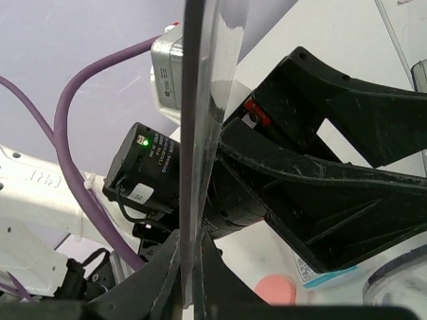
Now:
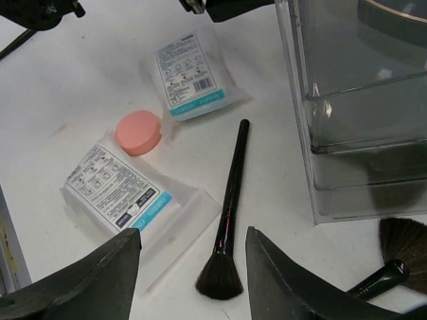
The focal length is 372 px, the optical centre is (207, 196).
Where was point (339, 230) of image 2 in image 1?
out of view
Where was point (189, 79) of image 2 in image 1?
hidden
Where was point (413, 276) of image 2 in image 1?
out of view
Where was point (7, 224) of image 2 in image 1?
out of view
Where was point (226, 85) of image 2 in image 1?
hidden
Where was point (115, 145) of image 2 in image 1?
hidden
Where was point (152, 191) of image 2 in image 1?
out of view
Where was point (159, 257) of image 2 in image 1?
out of view
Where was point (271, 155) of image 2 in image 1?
out of view
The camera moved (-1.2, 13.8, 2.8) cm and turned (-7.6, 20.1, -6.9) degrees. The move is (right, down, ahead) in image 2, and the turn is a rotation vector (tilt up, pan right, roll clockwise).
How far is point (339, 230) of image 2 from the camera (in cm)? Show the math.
Match in image 1: out of view, so can't triangulate
Depth by eye ≈ 32.0 cm
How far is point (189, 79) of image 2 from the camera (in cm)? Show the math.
Match in image 1: hidden, so can't triangulate
Depth by eye ≈ 40.4 cm
